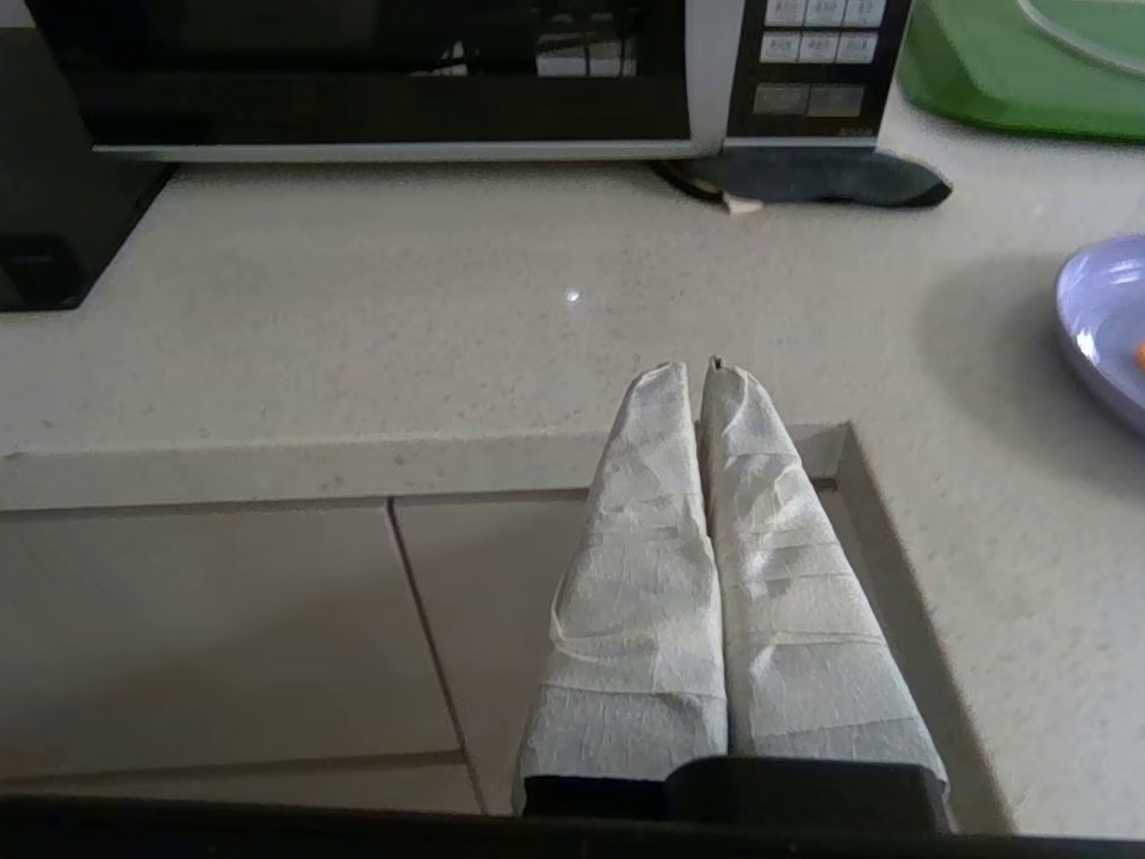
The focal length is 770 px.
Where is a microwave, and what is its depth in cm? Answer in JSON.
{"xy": [208, 79], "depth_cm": 43.3}
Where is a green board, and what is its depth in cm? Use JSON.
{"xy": [986, 73], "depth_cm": 56.6}
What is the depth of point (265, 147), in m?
0.461
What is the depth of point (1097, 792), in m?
0.236
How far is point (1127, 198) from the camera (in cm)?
47.7
